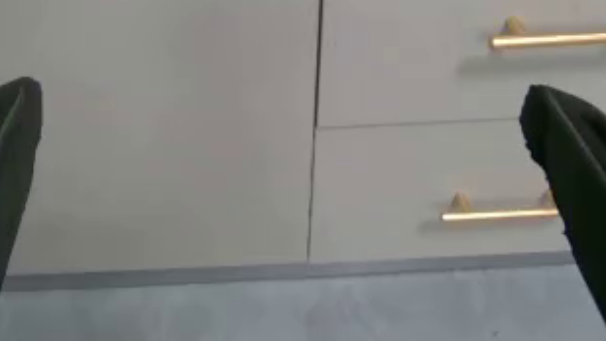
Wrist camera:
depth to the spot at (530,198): 0.783 m.
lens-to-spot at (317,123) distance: 0.648 m.
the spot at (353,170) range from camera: 0.715 m.
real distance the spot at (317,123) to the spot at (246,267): 0.239 m.
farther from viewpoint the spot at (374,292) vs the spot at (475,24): The spot at (374,292).
